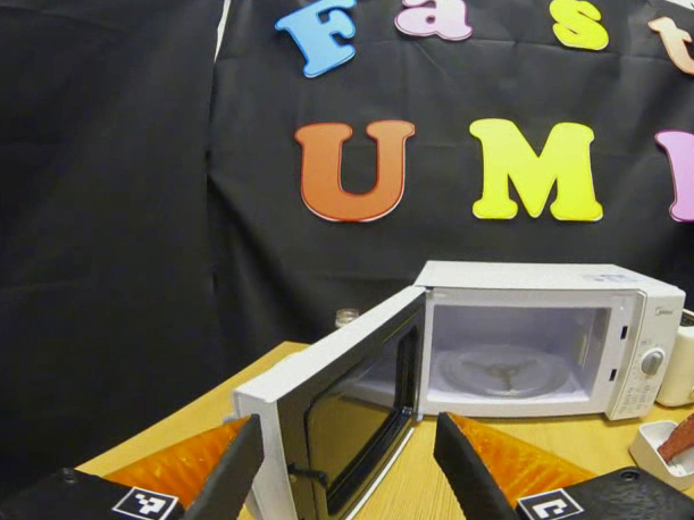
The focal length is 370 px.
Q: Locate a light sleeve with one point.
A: I can't find the light sleeve in this picture.
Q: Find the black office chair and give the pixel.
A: No black office chair in view, so I can't say.
